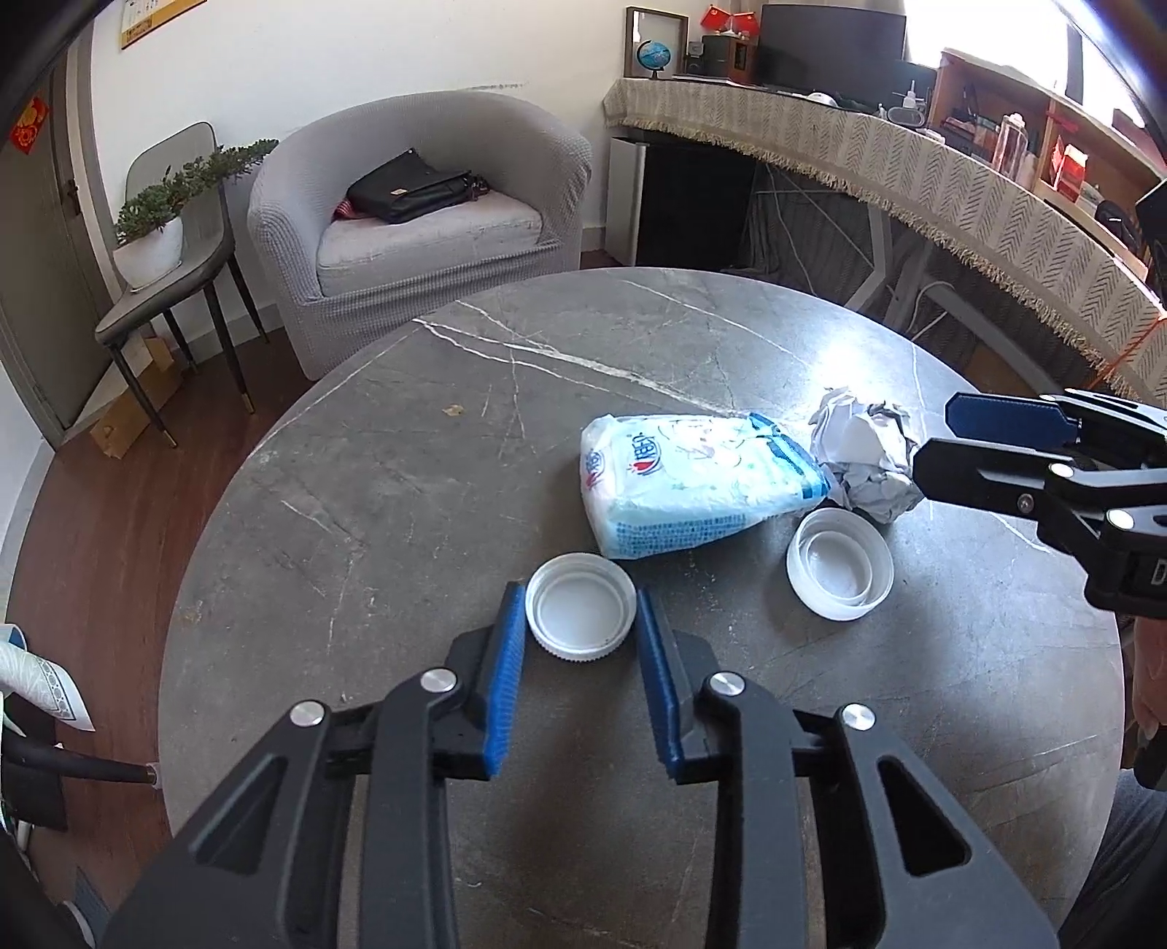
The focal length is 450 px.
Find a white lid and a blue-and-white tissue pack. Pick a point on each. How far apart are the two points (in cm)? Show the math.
White lid: pixel (581, 601), depth ~ 12.7 cm
Blue-and-white tissue pack: pixel (666, 482), depth ~ 12.7 cm
Gap across the image ~ 4.2 cm
Depth gap = 12.7 - 12.7 = 0.0 cm
Straight-line distance = sqrt(gap across the image**2 + depth gap**2) = sqrt(4.2**2 + 0.0**2) = 4.2 cm
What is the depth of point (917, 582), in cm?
13.5
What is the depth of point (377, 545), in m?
0.141
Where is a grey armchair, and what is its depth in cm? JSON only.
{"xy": [346, 281], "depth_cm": 72.2}
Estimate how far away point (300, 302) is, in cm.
69.9
